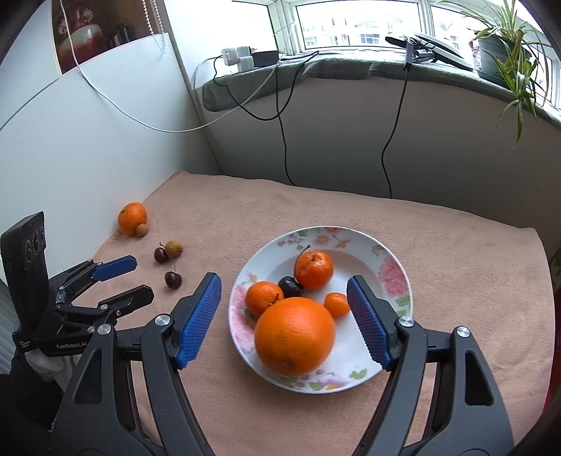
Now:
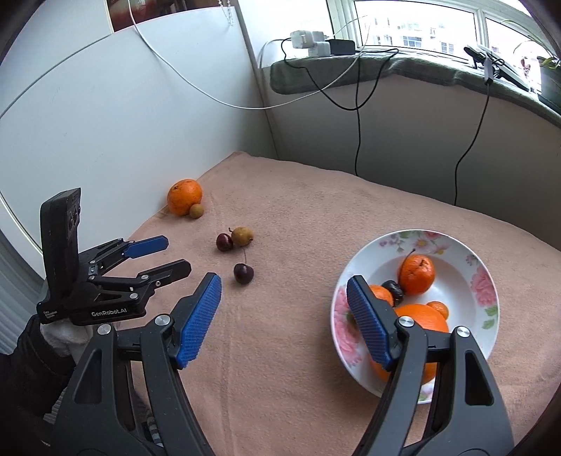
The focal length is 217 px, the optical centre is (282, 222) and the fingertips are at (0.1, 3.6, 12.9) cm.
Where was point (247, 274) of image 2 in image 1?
[175, 280]
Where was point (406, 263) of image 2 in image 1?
[299, 259]
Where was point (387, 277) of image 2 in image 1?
[285, 274]
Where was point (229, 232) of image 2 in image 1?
[163, 245]
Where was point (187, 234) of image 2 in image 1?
[135, 251]
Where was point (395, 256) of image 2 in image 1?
[295, 253]
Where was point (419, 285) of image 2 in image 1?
[312, 280]
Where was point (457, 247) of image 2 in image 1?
[361, 239]
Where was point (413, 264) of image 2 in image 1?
[305, 260]
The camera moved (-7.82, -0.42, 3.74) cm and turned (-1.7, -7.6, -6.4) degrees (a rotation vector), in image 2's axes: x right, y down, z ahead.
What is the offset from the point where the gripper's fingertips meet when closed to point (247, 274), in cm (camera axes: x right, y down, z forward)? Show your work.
In image 1: (175, 280)
Lens distortion: too large to triangulate
Depth ~ 24.5 cm
Right of the camera ~ -4.1 cm
Down from the camera ~ 6.1 cm
From the fingertips = (right, down, depth) - fingertips = (-4.1, 6.1, 24.5) - (0.1, 3.6, 12.9) = (-4.2, 2.5, 11.6) cm
Would the fingertips close on that exact spot? no
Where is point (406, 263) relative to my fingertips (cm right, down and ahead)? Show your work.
In image 1: (299, 259)
Lens distortion: too large to triangulate
Depth ~ 18.3 cm
Right of the camera ~ 12.1 cm
Down from the camera ~ 4.1 cm
From the fingertips = (right, down, depth) - fingertips = (12.1, 4.1, 18.3) - (0.1, 3.6, 12.9) = (12.0, 0.5, 5.4) cm
Would the fingertips close on that exact spot? no
